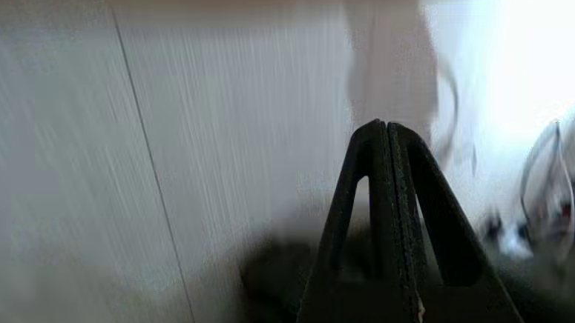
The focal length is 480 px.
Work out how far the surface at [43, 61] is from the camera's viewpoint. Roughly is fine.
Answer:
Looks like 9 in.
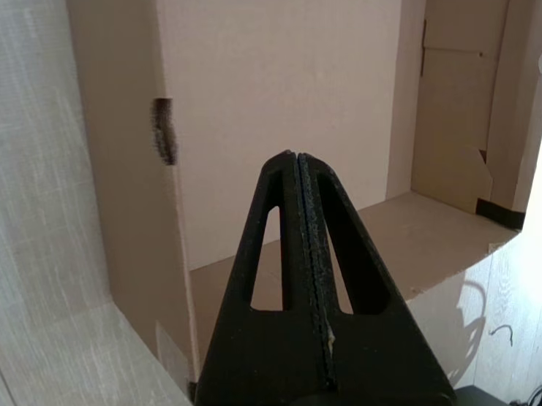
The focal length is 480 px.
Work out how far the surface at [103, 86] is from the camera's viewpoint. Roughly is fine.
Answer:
Looks like 9 in.
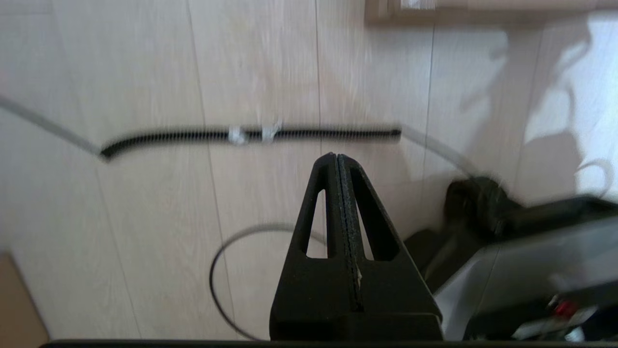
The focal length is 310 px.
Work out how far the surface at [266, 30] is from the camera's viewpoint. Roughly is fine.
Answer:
Looks like 19 in.
